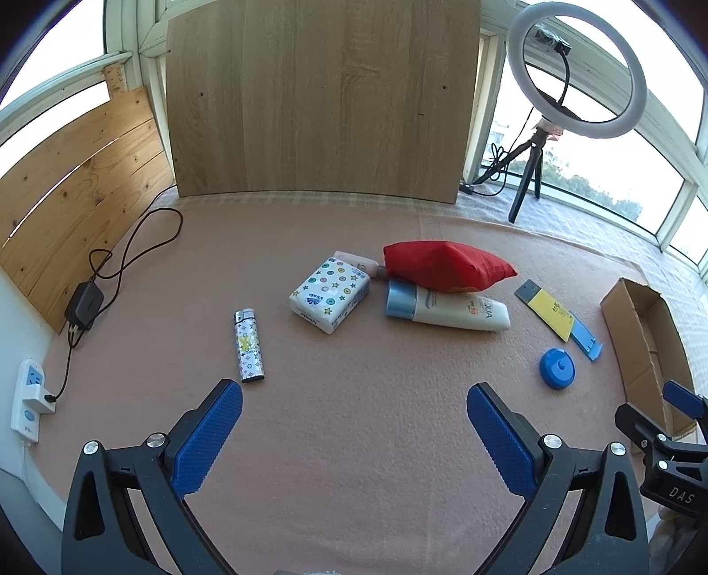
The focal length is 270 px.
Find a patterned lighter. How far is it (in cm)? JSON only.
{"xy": [248, 346], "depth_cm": 25.0}
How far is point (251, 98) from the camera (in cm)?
33.6
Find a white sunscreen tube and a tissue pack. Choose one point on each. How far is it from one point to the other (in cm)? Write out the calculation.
White sunscreen tube: pixel (446, 307), depth ≈ 26.8 cm
Tissue pack: pixel (330, 295), depth ≈ 27.0 cm
Gap in the image plane ≈ 11.9 cm
Depth gap = 27.0 − 26.8 = 0.2 cm
Straight-line distance = √(gap in the image plane² + depth gap²) = √(11.9² + 0.2²) = 11.9 cm
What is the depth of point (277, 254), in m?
0.346
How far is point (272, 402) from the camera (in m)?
0.228
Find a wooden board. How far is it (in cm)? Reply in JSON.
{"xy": [319, 97], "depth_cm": 34.0}
